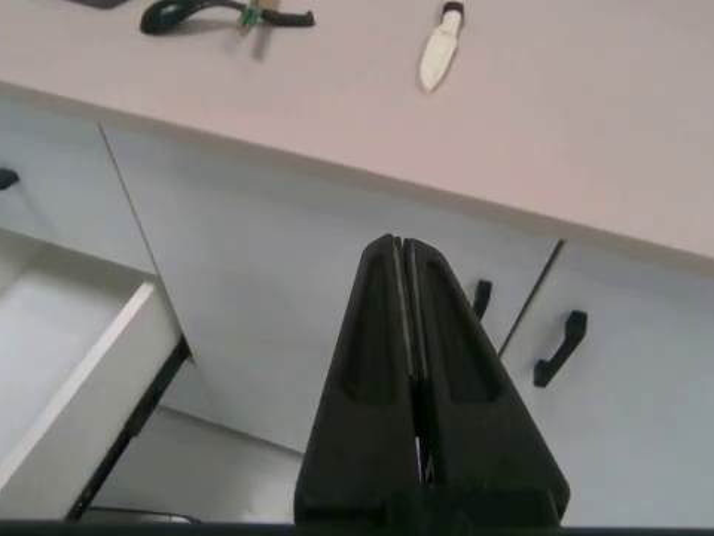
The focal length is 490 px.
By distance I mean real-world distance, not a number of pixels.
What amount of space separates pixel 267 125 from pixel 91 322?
1.690 ft

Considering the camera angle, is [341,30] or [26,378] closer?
[341,30]

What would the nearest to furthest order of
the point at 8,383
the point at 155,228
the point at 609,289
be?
the point at 609,289 < the point at 155,228 < the point at 8,383

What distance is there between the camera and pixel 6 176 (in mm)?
512

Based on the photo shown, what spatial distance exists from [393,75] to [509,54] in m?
0.164

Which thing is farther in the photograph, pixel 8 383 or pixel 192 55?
pixel 8 383

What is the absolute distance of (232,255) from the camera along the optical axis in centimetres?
50.4

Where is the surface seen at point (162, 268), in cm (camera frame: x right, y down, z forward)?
(-22.6, 0.1, 56.8)

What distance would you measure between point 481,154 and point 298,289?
23.5cm

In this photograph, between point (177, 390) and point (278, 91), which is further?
point (177, 390)

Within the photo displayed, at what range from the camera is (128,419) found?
651mm

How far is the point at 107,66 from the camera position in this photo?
43.1 cm

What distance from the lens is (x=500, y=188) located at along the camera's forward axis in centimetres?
37.0

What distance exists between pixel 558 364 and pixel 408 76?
1.039ft

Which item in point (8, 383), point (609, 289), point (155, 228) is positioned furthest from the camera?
point (8, 383)

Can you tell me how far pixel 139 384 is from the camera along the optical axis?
0.655m

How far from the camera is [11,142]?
1.556ft

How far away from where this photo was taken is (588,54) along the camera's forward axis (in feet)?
1.888

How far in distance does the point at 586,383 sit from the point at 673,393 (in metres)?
0.079

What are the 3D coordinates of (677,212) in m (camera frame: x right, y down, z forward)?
(0.250, -0.044, 0.373)

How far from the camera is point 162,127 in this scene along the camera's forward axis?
385 mm

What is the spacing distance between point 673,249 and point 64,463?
63.8 centimetres

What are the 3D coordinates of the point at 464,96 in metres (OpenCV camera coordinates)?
(0.103, -0.166, 0.466)
